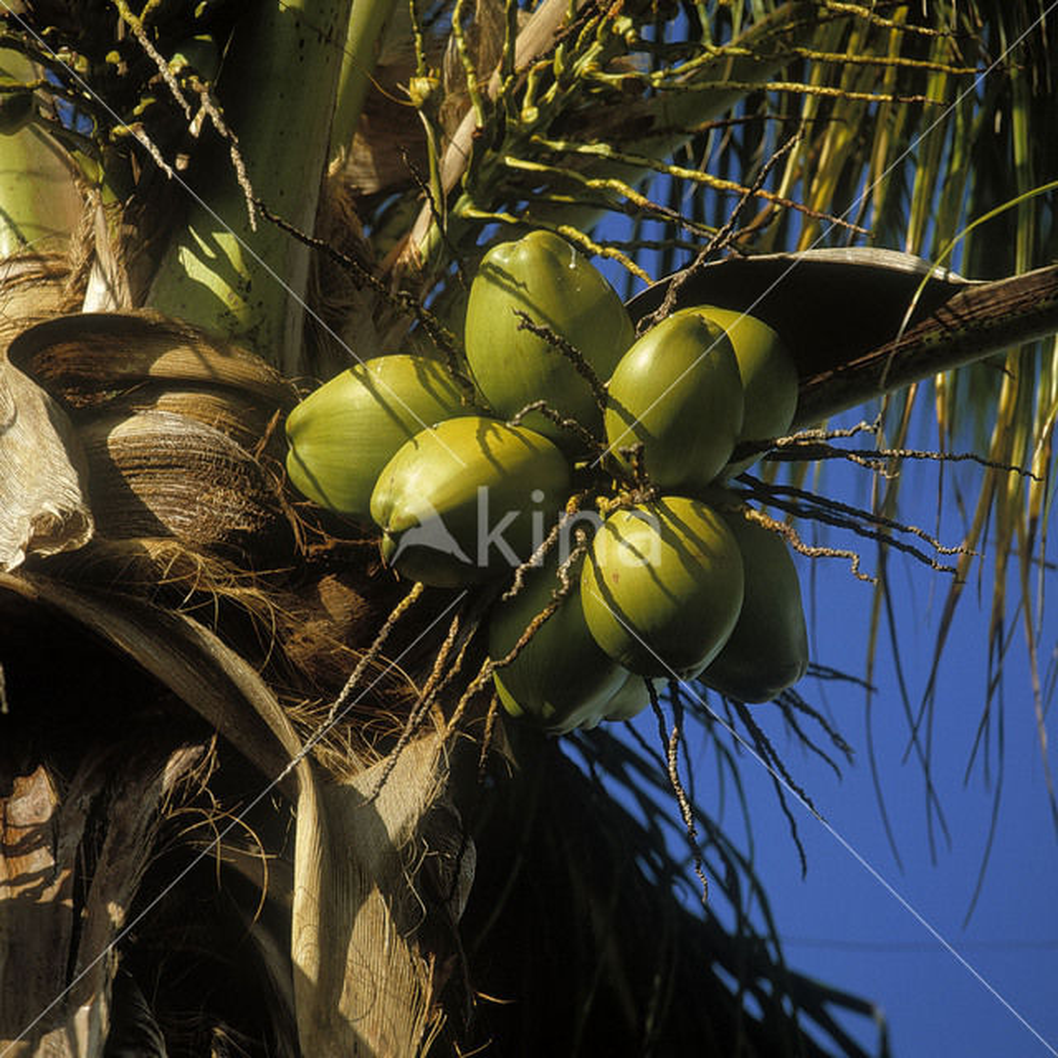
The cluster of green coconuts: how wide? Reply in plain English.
The cluster of green coconuts is roughly 56 cm across.
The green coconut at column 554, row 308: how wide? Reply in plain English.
The green coconut at column 554, row 308 is roughly 18 cm across.
